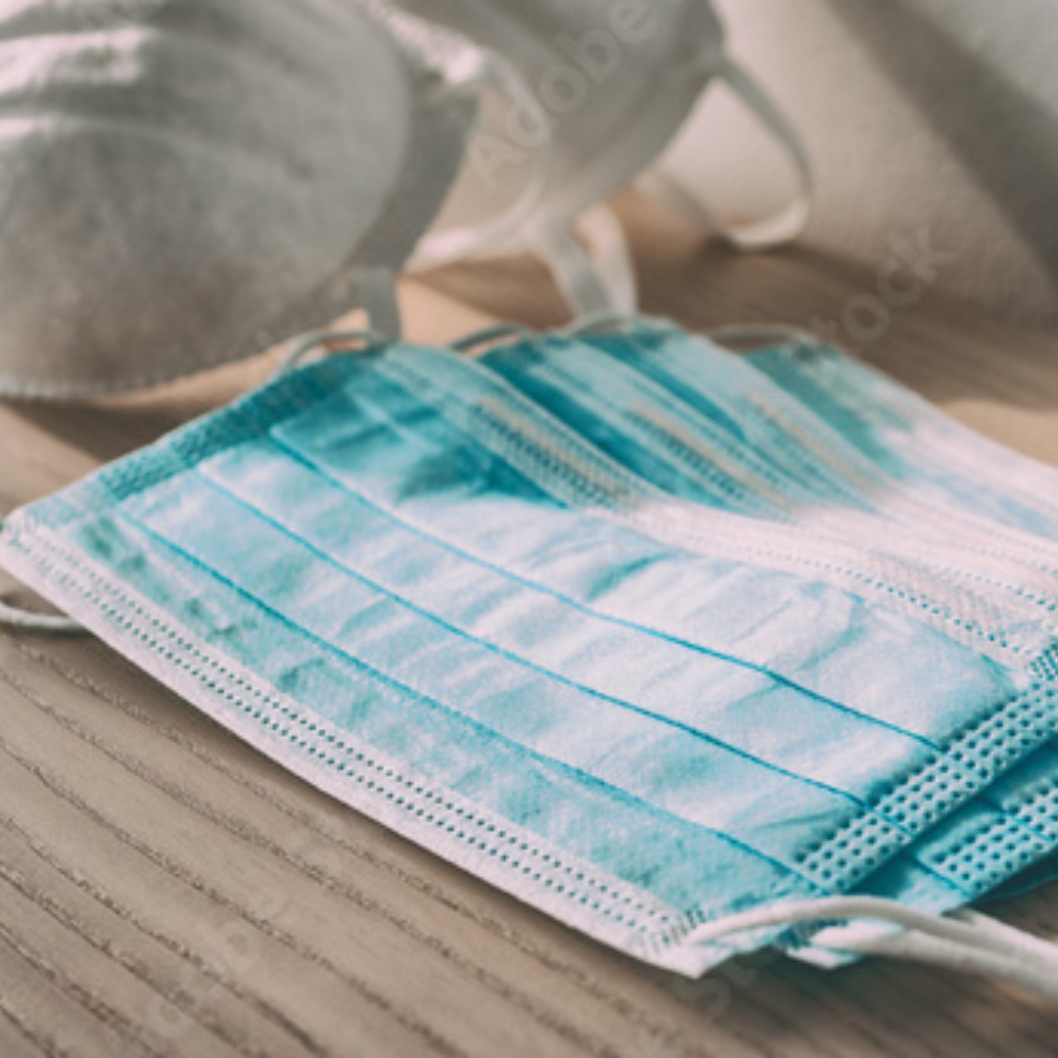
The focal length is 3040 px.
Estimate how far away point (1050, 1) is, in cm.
61.2
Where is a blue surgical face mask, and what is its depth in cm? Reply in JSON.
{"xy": [918, 522], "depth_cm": 52.7}
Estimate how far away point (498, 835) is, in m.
0.434
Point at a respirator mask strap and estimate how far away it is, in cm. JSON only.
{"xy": [792, 154], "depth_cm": 66.4}
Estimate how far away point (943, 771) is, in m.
0.438
